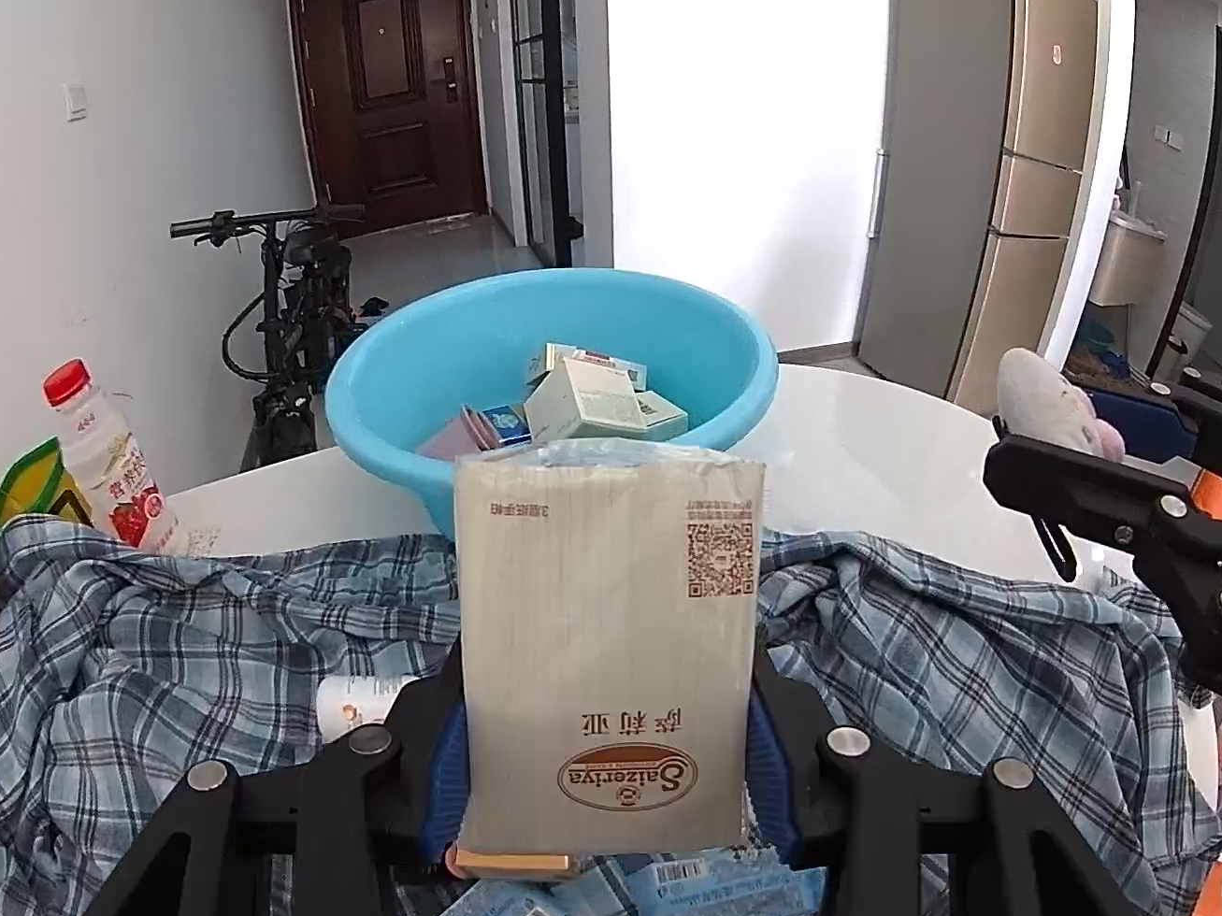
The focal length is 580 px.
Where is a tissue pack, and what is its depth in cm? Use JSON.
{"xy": [606, 654], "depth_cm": 8.9}
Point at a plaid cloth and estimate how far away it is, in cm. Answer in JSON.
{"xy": [143, 692], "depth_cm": 22.6}
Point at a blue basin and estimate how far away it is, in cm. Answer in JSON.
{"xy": [386, 411], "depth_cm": 40.1}
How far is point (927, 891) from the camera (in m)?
0.198
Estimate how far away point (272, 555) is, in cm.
38.9
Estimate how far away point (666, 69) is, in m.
1.221
